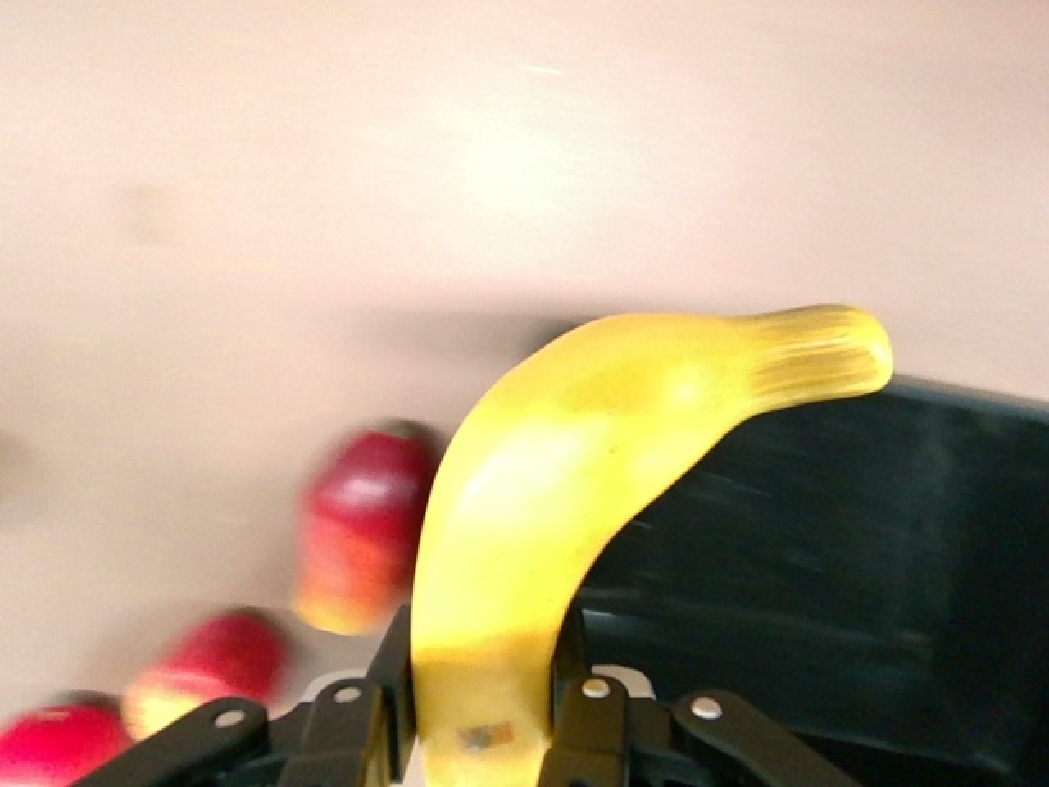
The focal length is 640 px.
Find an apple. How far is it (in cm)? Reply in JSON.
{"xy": [366, 499], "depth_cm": 30.3}
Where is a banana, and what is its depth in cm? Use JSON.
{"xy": [602, 418], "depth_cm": 11.5}
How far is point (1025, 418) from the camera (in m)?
0.321
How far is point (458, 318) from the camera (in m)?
0.330
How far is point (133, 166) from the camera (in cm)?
32.0
